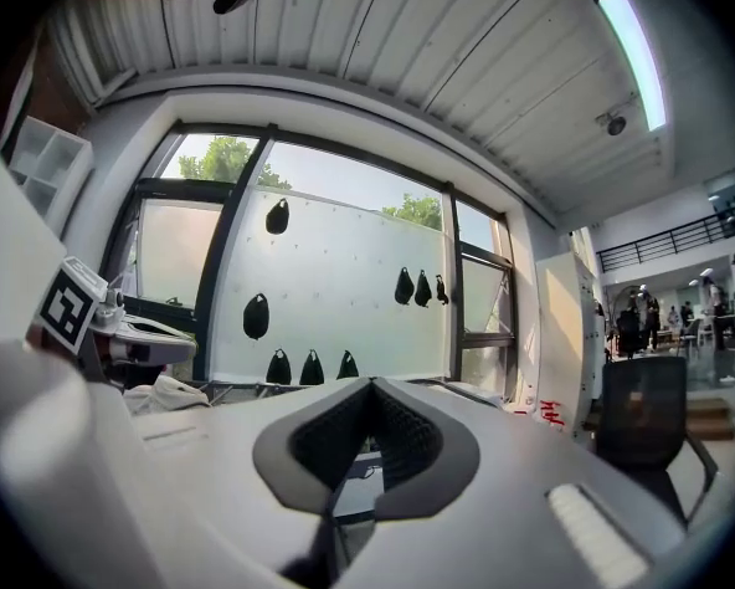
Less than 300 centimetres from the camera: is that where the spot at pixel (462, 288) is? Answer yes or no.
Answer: yes
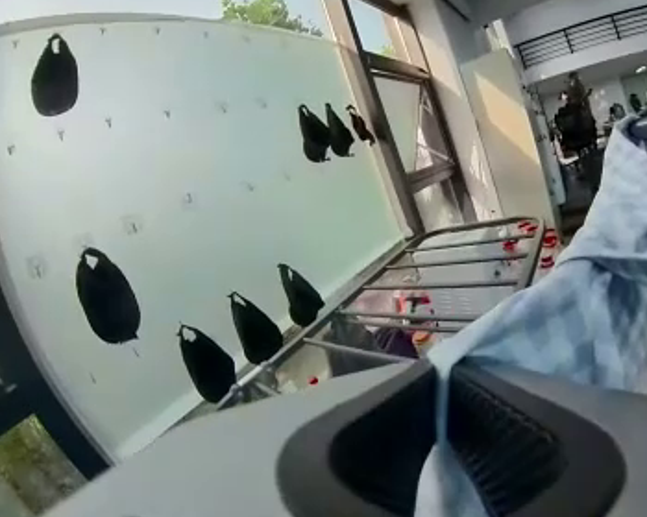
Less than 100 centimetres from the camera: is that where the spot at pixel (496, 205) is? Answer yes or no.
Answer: no
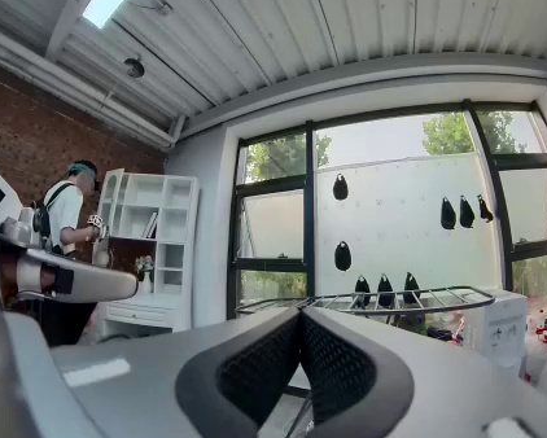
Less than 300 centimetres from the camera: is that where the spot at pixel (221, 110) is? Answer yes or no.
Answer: yes
